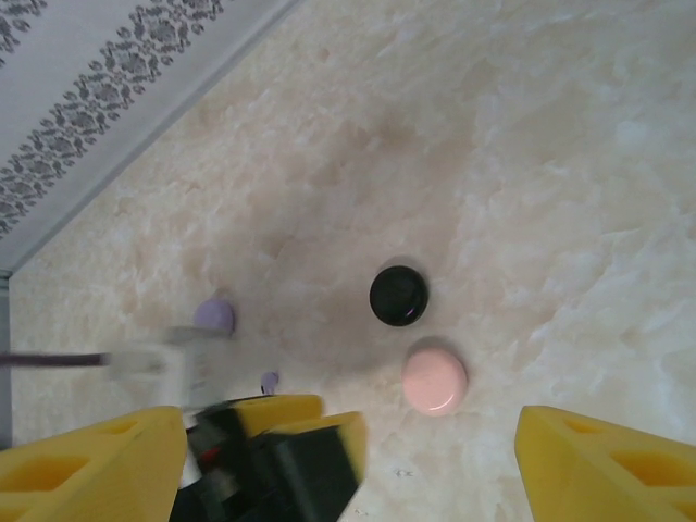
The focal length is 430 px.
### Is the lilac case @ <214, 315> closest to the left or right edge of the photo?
left

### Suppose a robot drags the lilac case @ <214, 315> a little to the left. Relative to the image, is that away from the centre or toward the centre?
away from the centre

